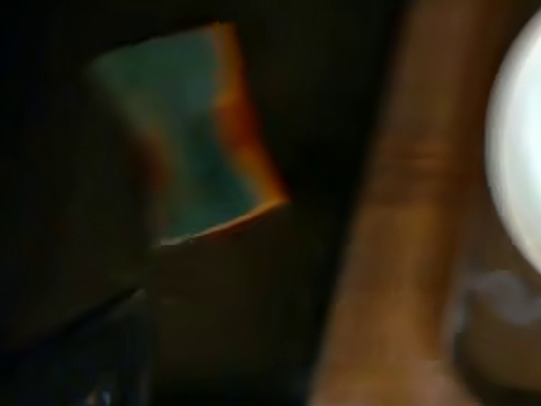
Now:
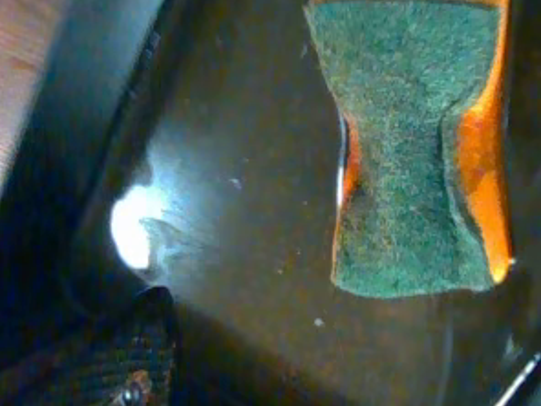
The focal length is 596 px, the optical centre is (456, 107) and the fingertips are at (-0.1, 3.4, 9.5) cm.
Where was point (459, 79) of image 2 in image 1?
[208, 83]
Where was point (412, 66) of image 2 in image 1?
[175, 82]
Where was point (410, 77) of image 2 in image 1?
[176, 90]
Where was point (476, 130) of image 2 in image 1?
[231, 112]
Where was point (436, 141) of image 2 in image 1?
[204, 125]
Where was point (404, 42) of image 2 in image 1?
[166, 70]
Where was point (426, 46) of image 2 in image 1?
[181, 69]
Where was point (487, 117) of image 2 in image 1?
[239, 102]
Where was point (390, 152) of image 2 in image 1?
[174, 141]
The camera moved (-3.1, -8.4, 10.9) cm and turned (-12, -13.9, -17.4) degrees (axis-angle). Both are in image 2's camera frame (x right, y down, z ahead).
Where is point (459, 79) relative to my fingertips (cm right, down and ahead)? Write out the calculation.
In image 1: (208, 83)
Lens distortion: small
Without the rotation = (208, 83) rotated by (12, 13.9, 17.4) degrees = (393, -89)
Shift in y = -89 − 79 = -168 px
Pixels from centre = -89 − 107 = -196 px
Depth = (focal length × move down − pixels from centre × move ahead) / shift = (596 × (-8.4) − (-196) × 10.9) / (-168) = (-5006.4 − (-2136.4)) / (-168) = -2870 / (-168) = 17.1 cm
Right of the camera = (x − centre x) × depth / focal length = (459 − 456) × 17.1 / 596 = 0.1 cm
Down from the camera = (y − centre y) × depth / focal length = (79 − 107) × 17.1 / 596 = -0.8 cm
Offset = (right, down, depth) − fingertips = (0.1, -0.8, 17.1) − (-0.1, 3.4, 9.5) = (0.2, -4.2, 7.6) cm
Between the fingers? no
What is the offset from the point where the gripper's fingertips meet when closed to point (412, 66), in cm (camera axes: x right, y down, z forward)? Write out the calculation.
In image 1: (175, 82)
Lens distortion: small
Without the rotation = (175, 82) rotated by (12, 13.9, 17.4) degrees = (364, -98)
Shift in y = -98 − 66 = -164 px
Pixels from centre = -98 − 107 = -205 px
Depth = (focal length × move down − pixels from centre × move ahead) / shift = (596 × (-8.4) − (-205) × 10.9) / (-164) = (-5006.4 − (-2234.5)) / (-164) = -2771.9 / (-164) = 16.9 cm
Right of the camera = (x − centre x) × depth / focal length = (412 − 456) × 16.9 / 596 = -1.2 cm
Down from the camera = (y − centre y) × depth / focal length = (66 − 107) × 16.9 / 596 = -1.2 cm
Offset = (right, down, depth) − fingertips = (-1.2, -1.2, 16.9) − (-0.1, 3.4, 9.5) = (-1.1, -4.6, 7.4) cm
Between the fingers? no
